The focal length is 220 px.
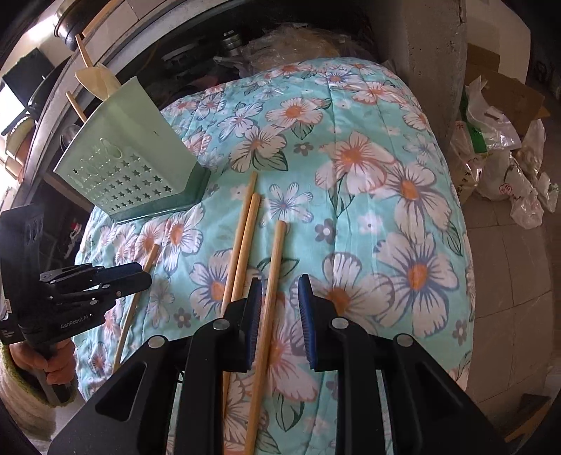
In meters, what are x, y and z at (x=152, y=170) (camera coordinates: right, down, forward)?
(-0.117, -0.056, 0.171)

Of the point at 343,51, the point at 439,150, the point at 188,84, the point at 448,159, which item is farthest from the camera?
the point at 188,84

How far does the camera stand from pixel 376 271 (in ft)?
0.390

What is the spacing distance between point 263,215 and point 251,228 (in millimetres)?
14

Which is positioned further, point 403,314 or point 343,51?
point 343,51

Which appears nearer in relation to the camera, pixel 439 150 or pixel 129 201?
pixel 439 150

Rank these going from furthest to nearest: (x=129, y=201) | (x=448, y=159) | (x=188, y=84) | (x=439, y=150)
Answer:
(x=188, y=84) > (x=448, y=159) > (x=129, y=201) > (x=439, y=150)

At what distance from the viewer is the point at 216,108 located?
0.299 meters

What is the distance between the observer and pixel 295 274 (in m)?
0.142

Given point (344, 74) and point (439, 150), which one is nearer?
point (439, 150)

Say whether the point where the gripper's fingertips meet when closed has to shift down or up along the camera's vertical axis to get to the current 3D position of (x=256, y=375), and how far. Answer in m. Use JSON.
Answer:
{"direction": "down", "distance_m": 0.059}

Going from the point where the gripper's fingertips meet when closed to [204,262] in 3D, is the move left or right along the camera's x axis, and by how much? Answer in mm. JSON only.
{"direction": "left", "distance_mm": 62}

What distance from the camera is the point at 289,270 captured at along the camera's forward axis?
145 millimetres

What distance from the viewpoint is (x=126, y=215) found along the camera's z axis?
0.245 m

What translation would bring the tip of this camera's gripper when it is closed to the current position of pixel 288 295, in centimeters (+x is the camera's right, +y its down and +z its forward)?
(0.6, 0.6, 0.8)

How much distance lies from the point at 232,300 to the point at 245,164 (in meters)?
0.125

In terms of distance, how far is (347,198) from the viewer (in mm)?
146

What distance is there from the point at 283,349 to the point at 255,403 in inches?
1.82

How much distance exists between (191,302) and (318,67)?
368mm

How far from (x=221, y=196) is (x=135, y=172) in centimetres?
9.5

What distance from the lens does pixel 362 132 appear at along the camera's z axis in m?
0.171

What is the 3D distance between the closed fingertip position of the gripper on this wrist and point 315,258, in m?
0.031

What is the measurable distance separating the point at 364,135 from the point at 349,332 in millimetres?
166

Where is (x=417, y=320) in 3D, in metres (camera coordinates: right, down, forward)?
(0.083, 0.053, 0.101)

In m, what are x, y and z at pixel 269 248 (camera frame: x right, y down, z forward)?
(-0.006, 0.013, 0.158)

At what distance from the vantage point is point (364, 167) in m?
0.150

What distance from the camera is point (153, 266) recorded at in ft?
0.645
